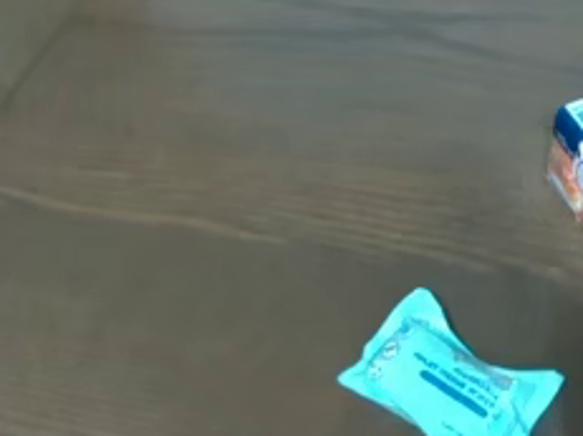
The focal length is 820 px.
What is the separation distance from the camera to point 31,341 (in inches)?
24.36

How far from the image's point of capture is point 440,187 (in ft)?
2.055

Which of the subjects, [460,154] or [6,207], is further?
[6,207]

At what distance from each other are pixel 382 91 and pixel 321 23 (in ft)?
0.360

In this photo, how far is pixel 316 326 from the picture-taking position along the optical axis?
0.575 m

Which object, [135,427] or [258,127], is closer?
[135,427]

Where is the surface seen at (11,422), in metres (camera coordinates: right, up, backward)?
(-0.176, -0.133, -0.584)

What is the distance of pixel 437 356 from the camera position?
1.626 ft

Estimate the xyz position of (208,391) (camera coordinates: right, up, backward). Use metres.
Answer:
(-0.051, -0.114, -0.562)

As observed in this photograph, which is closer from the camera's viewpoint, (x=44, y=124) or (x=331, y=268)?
(x=331, y=268)

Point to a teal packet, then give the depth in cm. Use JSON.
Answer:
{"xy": [450, 381], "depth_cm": 48.3}

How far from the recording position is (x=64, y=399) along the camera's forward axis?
58.4 centimetres

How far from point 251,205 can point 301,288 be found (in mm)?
90

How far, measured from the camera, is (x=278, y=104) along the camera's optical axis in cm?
71.8

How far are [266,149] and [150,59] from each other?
16.6 centimetres

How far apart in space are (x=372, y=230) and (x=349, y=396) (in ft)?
0.443

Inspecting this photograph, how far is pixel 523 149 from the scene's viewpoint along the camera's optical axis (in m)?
0.633

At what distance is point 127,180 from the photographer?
0.697 meters
